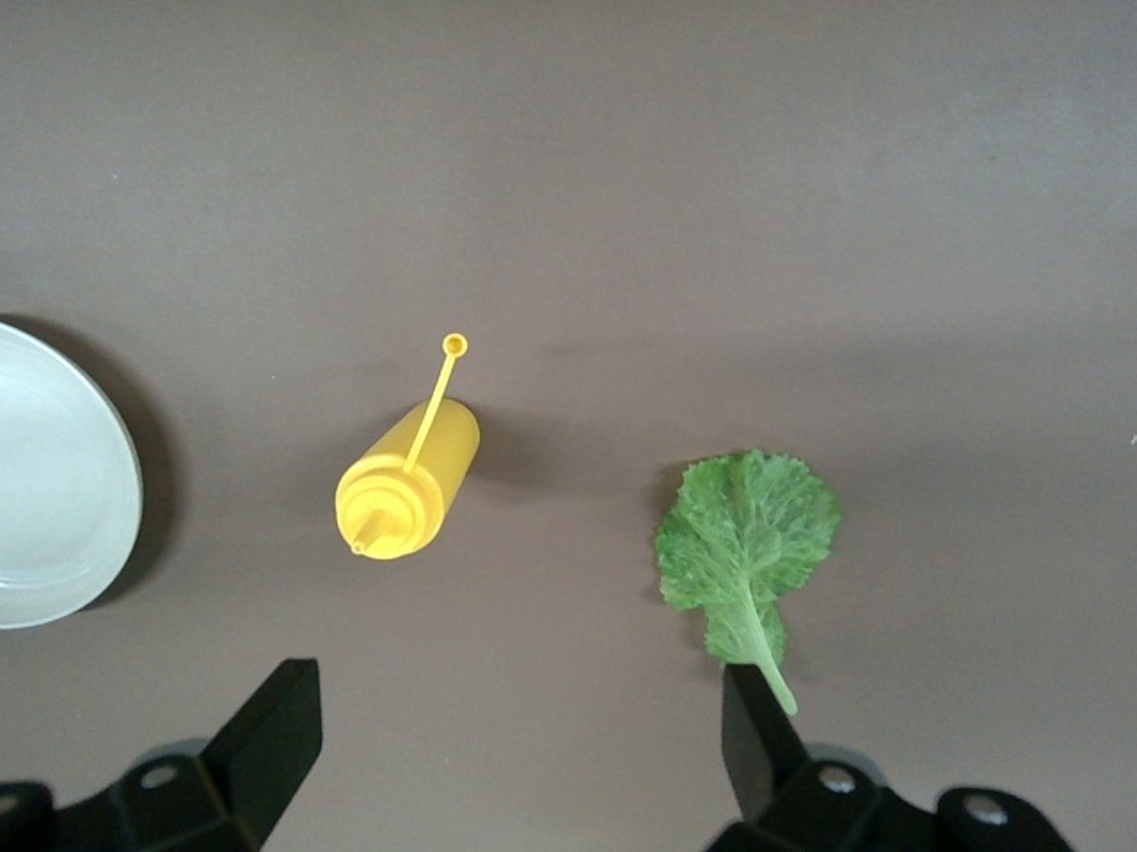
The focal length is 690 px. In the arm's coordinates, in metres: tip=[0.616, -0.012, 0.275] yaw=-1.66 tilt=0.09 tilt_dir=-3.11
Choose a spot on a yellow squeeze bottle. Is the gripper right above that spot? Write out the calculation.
Yellow squeeze bottle: pixel (397, 492)
Spot straight below the gripper: (546, 436)
Offset right in the picture ≈ -0.060 m
Offset up in the picture ≈ 0.009 m, after correcting for the viewing angle (in raw pixels, the point is below the landing spot)
Picture right, in the arm's axes = (cos(yaw), sin(yaw)) = (cos(-1.66), sin(-1.66)) = (-0.089, -0.996)
Picture up, in the arm's axes = (-sin(yaw), cos(yaw)) = (0.996, -0.089)
Move = offset right · picture right + offset up · picture up = -0.060 · (-0.089, -0.996) + 0.009 · (0.996, -0.089) = (0.014, 0.059) m
Target = tip + move = (0.616, -0.012) + (0.014, 0.059) = (0.630, 0.047) m
Distance to move = √(0.014² + 0.059²) = 0.061 m
Lined up (within 0.02 m)? 0.061 ≥ 0.02, so no
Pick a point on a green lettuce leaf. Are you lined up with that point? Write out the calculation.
Green lettuce leaf: pixel (743, 536)
Spot straight below the gripper: (546, 436)
Offset right in the picture ≈ 0.123 m
Offset up in the picture ≈ -0.063 m
Picture right, in the arm's axes = (cos(yaw), sin(yaw)) = (cos(-1.66), sin(-1.66)) = (-0.089, -0.996)
Picture up, in the arm's axes = (-sin(yaw), cos(yaw)) = (0.996, -0.089)
Move = offset right · picture right + offset up · picture up = 0.123 · (-0.089, -0.996) + (-0.063) · (0.996, -0.089) = (-0.074, -0.117) m
Target = tip + move = (0.616, -0.012) + (-0.074, -0.117) = (0.542, -0.129) m
Distance to move = √((-0.074)² + (-0.117)²) = 0.138 m
Lined up (within 0.02 m)? 0.138 ≥ 0.02, so no
